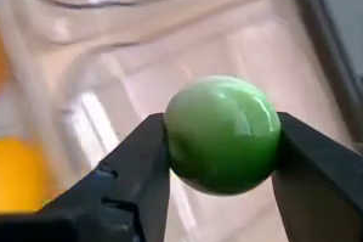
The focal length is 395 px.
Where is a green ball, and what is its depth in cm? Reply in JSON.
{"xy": [222, 132], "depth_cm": 8.9}
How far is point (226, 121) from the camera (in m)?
0.090
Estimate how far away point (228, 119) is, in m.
0.090
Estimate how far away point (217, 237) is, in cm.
29.9
